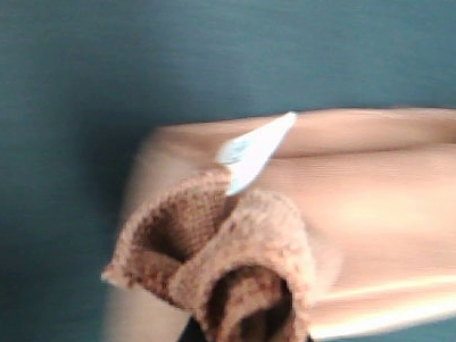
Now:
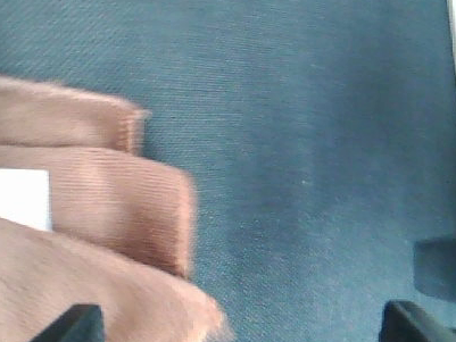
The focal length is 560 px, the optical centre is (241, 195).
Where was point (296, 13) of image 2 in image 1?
out of view
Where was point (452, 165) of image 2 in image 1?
out of view
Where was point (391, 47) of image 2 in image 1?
out of view
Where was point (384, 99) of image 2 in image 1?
out of view
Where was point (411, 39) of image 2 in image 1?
out of view
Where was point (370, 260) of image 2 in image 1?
out of view
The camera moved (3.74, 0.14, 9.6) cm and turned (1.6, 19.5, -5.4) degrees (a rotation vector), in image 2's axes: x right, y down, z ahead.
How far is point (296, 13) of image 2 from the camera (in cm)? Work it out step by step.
In image 1: out of view, so can't triangulate
Depth: about 29.6 cm
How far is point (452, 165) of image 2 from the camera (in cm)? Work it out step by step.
In image 1: out of view, so can't triangulate
Depth: about 39.1 cm
